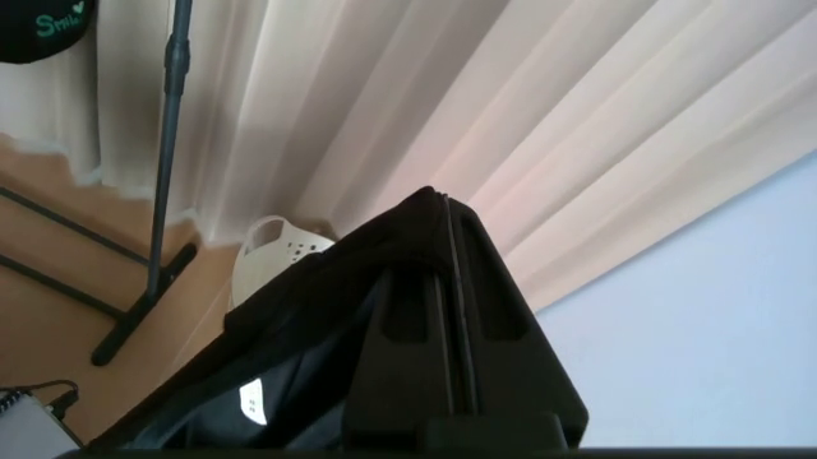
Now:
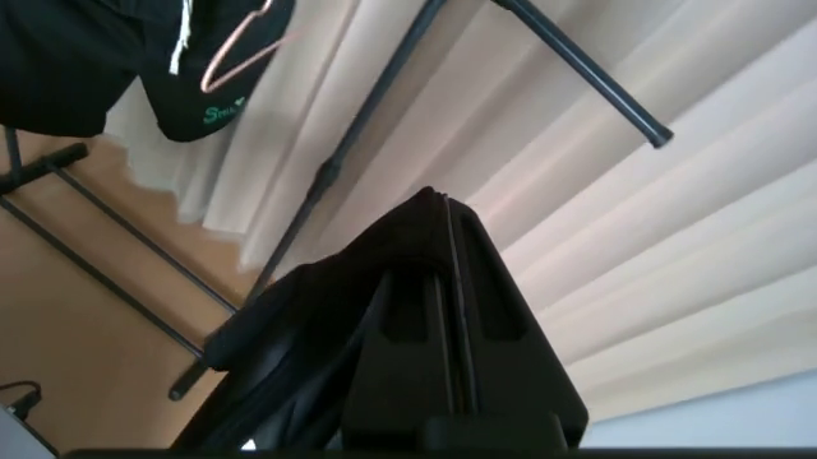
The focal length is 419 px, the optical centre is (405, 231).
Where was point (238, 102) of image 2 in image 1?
[77, 8]
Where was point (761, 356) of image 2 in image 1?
[683, 197]
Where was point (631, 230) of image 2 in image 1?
[536, 84]
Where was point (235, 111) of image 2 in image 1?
[80, 23]
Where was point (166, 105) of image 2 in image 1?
out of view
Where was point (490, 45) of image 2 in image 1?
out of view
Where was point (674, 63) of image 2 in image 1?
out of view
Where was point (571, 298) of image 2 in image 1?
[495, 179]
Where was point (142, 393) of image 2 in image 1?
[62, 365]
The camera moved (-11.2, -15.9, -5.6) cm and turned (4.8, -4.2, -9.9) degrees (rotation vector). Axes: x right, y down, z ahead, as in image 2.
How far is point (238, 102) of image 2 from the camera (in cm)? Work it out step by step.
Match in image 1: (77, 8)
Lens distortion: small
Corrected for the turn = (77, 8) rotated by (-4.8, 4.2, 9.9) degrees = (172, 15)
Parallax in y = 15 - 102 = -87 px
Pixels from centre = 15 - 231 = -216 px
Depth = (focal length * move down - pixels from centre * move ahead) / parallax = (419 * (-15.9) - (-216) * (-5.6)) / (-87) = (-6662.1 - 1209.6) / (-87) = -7871.7 / (-87) = 90.5 cm
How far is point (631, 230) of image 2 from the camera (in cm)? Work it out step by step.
Match in image 1: (536, 84)
Lens distortion: small
Corrected for the turn = (536, 84) rotated by (-4.8, 4.2, 9.9) degrees = (588, 146)
Parallax in y = 146 - 230 = -84 px
Pixels from centre = 146 - 231 = -85 px
Depth = (focal length * move down - pixels from centre * move ahead) / parallax = (419 * (-15.9) - (-85) * (-5.6)) / (-84) = (-6662.1 - 476) / (-84) = -7138.1 / (-84) = 85.0 cm
